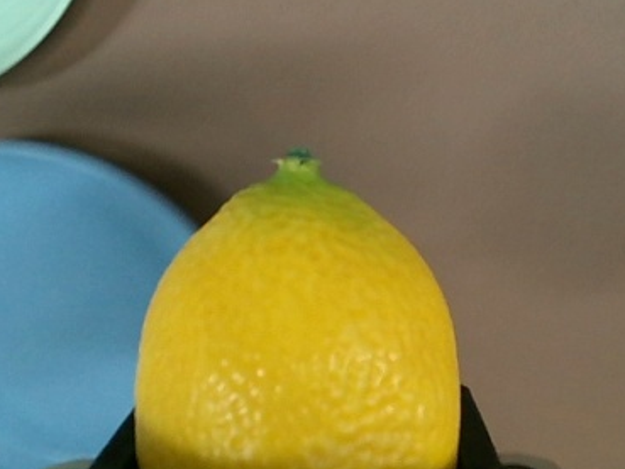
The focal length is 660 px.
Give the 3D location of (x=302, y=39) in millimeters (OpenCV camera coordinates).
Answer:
(-4, -78, 256)

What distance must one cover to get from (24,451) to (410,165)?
0.241 m

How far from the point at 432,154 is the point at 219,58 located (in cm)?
9.6

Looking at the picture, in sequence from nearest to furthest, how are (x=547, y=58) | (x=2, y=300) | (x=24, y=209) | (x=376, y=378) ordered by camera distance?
(x=376, y=378)
(x=547, y=58)
(x=24, y=209)
(x=2, y=300)

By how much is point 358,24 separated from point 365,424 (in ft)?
0.591

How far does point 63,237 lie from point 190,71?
0.322ft

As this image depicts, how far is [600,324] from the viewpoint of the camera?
0.947 ft

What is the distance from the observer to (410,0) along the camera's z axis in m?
0.244

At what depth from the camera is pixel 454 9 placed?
24.3cm

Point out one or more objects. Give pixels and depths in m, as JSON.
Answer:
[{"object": "lemon", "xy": [297, 383], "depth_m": 0.111}]

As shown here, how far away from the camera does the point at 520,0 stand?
23.8 cm

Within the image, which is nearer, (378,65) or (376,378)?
(376,378)

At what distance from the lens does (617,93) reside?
0.247 m

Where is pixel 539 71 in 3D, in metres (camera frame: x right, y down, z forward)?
(0.089, -0.064, 0.248)

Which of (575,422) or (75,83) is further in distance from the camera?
(575,422)

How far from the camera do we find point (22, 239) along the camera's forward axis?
30.7 cm

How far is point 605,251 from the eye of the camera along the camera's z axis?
27.5 centimetres

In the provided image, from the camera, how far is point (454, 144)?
26.5cm
